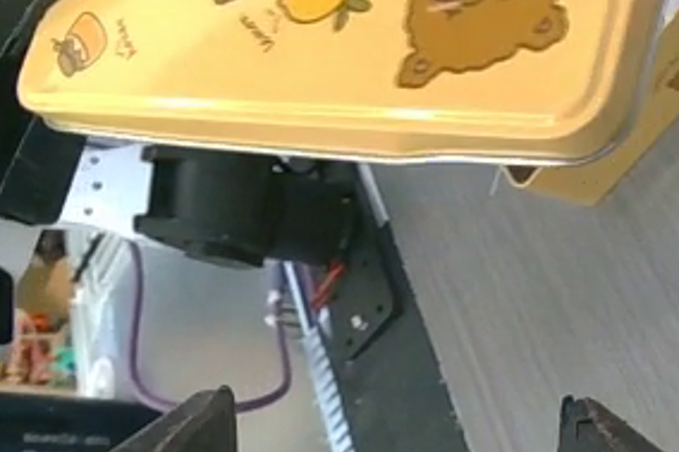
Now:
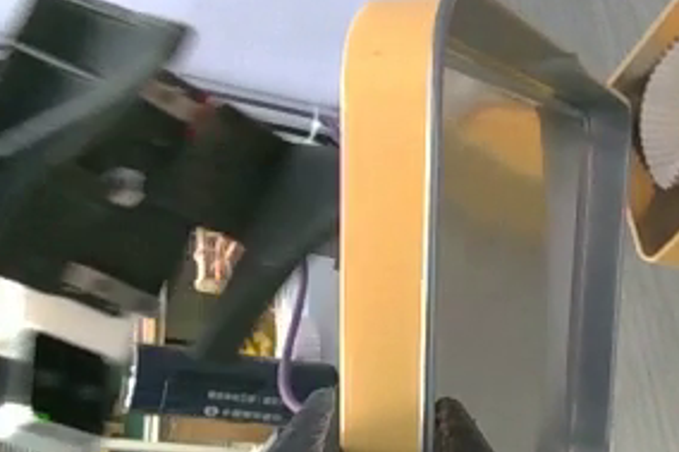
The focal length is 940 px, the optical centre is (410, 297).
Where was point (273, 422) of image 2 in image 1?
out of view
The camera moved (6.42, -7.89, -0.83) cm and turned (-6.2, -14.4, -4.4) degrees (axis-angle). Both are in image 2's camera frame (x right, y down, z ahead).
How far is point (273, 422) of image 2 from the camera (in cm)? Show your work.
Match in image 1: out of view, so can't triangulate
Depth ≈ 92.1 cm
